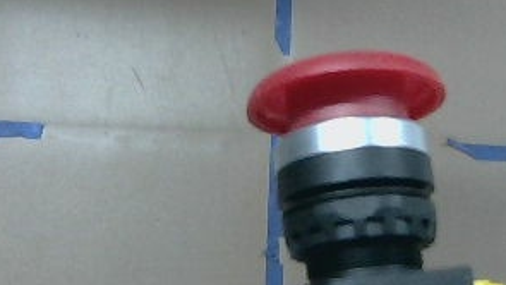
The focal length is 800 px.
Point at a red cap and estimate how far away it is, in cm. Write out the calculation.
Position in the image: (354, 83)
Opposite edges: (249, 100), (440, 78)
Apparent size = sqrt((440 - 249)**2 + (100 - 78)**2) = 192 px
Physical size ~ 4.0 cm
Distance = focal length * physical size / apparent size = 800 * 4.0 / 192 = 16.7 cm
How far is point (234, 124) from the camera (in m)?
0.475
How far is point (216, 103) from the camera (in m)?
0.478
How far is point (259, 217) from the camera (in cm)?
45.8
